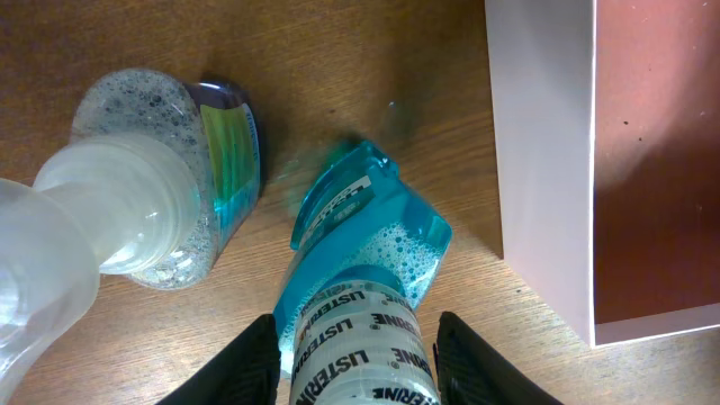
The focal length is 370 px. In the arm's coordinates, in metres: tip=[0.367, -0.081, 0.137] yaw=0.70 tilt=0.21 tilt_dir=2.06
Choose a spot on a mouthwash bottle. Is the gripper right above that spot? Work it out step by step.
Mouthwash bottle: at (371, 234)
Where the gripper would land: (350, 197)
Offset right in the picture ≈ 0.005 m
Offset up in the picture ≈ 0.020 m, after correcting for the viewing angle (in raw pixels, the point is below the landing spot)
Picture right, in the arm's axes = (cos(yaw), sin(yaw)) = (cos(0.70), sin(0.70)) = (0.765, 0.644)
Picture up, in the arm's axes = (-sin(yaw), cos(yaw)) = (-0.644, 0.765)
Move = offset right × picture right + offset up × picture up = 0.005 × (0.765, 0.644) + 0.020 × (-0.644, 0.765) = (-0.009, 0.019) m
Target = tip + move = (0.367, -0.081) + (-0.009, 0.019) = (0.358, -0.062) m
Length of the move = √((-0.009)² + 0.019²) = 0.021 m
Lined up (within 0.02 m)? 0.021 ≥ 0.02, so no
